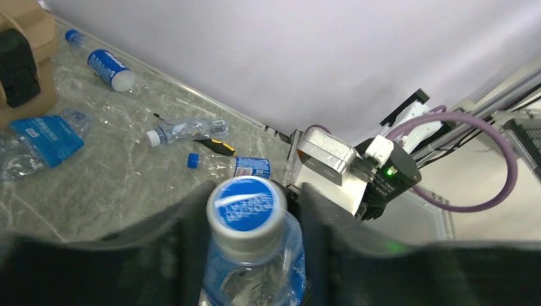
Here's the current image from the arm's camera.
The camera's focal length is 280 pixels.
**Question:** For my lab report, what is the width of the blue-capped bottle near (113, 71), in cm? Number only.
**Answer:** 4.8

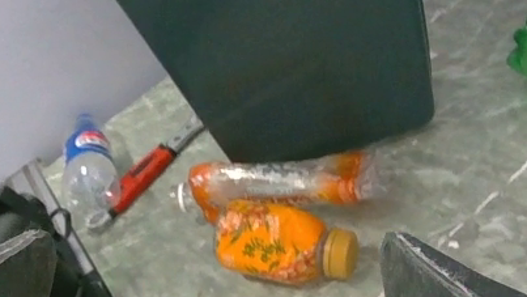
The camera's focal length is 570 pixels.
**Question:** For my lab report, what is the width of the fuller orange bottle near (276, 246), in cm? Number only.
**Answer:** 6.4

